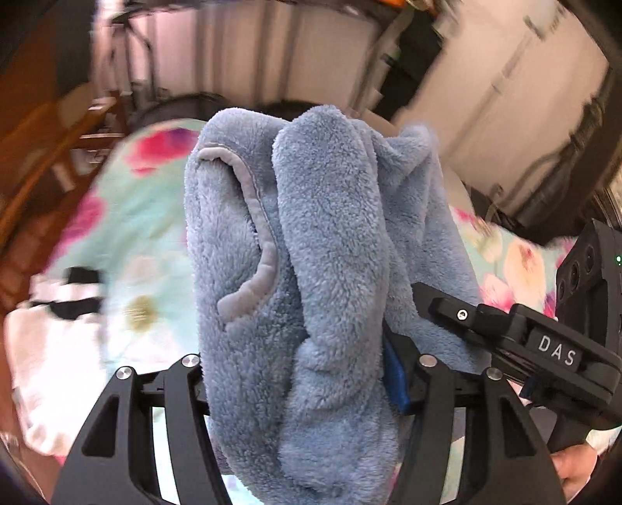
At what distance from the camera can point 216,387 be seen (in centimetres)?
6.0

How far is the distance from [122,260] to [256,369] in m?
0.326

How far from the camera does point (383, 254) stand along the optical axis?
8.6cm

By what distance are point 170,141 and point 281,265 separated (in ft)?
1.448

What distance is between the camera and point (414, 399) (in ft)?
0.202

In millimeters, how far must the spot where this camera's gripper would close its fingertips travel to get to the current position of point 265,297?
60

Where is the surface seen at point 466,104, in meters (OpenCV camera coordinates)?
(0.544, -0.518, 0.573)

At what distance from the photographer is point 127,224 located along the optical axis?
0.973 feet

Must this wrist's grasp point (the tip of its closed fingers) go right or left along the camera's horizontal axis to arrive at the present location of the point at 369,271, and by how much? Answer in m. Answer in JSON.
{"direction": "right", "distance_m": 0.021}

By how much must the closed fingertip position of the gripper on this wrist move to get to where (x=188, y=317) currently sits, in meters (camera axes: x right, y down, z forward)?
(-0.146, 0.042, 0.128)

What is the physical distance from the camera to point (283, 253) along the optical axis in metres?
0.083

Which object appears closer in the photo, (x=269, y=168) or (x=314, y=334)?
(x=314, y=334)

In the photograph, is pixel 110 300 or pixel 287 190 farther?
pixel 110 300

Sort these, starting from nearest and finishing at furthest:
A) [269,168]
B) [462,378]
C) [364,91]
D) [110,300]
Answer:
[462,378]
[269,168]
[110,300]
[364,91]

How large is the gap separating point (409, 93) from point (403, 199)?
0.508 m

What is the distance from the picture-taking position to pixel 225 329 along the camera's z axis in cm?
6.9

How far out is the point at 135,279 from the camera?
261mm

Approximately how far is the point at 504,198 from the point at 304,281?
105.1cm

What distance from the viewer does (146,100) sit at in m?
0.633

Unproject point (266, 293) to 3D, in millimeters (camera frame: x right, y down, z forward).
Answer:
(-14, 13, 76)

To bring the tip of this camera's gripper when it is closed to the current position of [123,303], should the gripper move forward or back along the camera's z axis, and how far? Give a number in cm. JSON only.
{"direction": "forward", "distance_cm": 10.8}

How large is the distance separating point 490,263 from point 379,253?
52.2cm

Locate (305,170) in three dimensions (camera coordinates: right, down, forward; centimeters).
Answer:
(-0.1, -3.0, 8.3)

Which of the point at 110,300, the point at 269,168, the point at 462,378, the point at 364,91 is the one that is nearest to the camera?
the point at 462,378

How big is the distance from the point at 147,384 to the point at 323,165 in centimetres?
10.4

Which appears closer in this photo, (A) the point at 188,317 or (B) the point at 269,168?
(B) the point at 269,168

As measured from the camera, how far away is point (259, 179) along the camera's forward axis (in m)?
0.093
